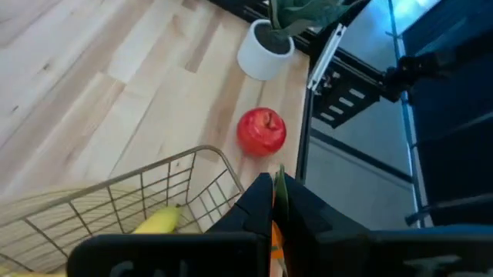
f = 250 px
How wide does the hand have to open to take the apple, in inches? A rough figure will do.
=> 3
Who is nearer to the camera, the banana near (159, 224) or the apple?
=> banana
